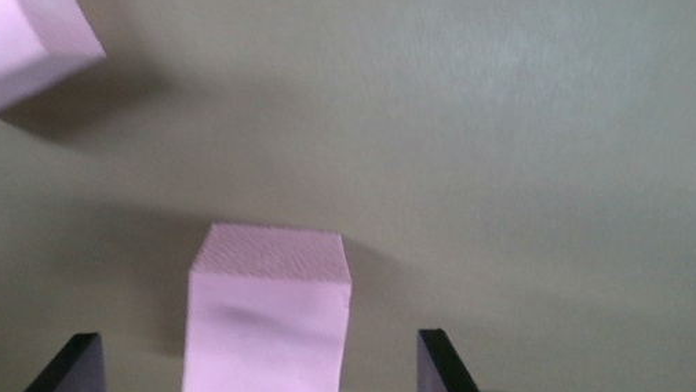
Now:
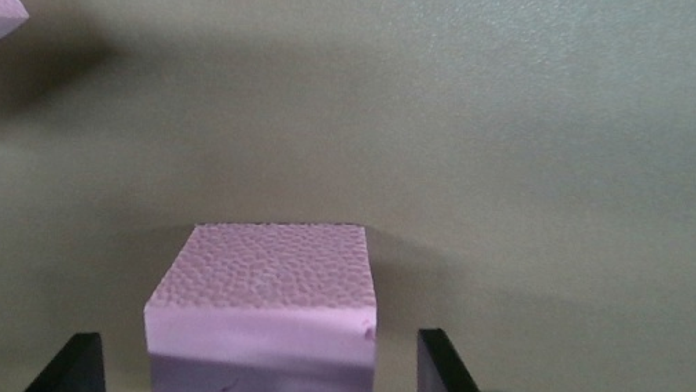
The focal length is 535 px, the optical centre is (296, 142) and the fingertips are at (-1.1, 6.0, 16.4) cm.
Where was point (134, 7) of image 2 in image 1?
[186, 57]
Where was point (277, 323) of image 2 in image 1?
[283, 290]
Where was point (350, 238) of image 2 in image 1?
[331, 240]
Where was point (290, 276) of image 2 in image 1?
[289, 260]
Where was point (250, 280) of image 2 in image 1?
[261, 261]
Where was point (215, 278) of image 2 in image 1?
[236, 258]
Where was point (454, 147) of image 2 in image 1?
[410, 181]
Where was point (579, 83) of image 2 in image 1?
[501, 144]
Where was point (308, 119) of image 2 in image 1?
[306, 151]
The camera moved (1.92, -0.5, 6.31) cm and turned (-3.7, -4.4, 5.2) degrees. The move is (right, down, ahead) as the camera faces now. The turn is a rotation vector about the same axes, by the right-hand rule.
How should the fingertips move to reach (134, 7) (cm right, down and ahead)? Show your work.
Match in image 1: (186, 57)
Lens distortion: small
With the camera's turn undone = (186, 57) rotated by (3.7, 4.4, -5.2) degrees = (218, 31)
Shift in x = 218 - 134 = 84 px
Pixels from centre = 218 - 296 = -78 px
Depth = (focal length * move right - pixels from centre * move ahead) / shift = (535 * 1.92 - (-78) * 6.31) / 84 = (1027.2 - (-492.18)) / 84 = 1519.38 / 84 = 18.1 cm
Right of the camera = (x - centre x) * depth / focal length = (134 - 296) * 18.1 / 535 = -5.5 cm
Down from the camera = (y - centre y) * depth / focal length = (7 - 142) * 18.1 / 535 = -4.6 cm
Offset = (right, down, depth) - fingertips = (-5.5, -4.6, 18.1) - (-1.1, 6.0, 16.4) = (-4.4, -10.6, 1.7) cm
Is that point where the fingertips would close? no
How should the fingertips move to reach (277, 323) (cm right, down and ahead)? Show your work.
Match in image 1: (283, 290)
Lens distortion: small
With the camera's turn undone = (283, 290) rotated by (3.7, 4.4, -5.2) degrees = (336, 252)
Shift in y = 252 - 323 = -71 px
Pixels from centre = 252 - 142 = 110 px
Depth = (focal length * move down - pixels from centre * move ahead) / shift = (535 * (-0.5) - 110 * 6.31) / (-71) = (-267.5 - 694.1) / (-71) = -961.6 / (-71) = 13.5 cm
Right of the camera = (x - centre x) * depth / focal length = (277 - 296) * 13.5 / 535 = -0.5 cm
Down from the camera = (y - centre y) * depth / focal length = (323 - 142) * 13.5 / 535 = 4.6 cm
Offset = (right, down, depth) - fingertips = (-0.5, 4.6, 13.5) - (-1.1, 6.0, 16.4) = (0.6, -1.4, -2.9) cm
Is that point where the fingertips would close? maybe
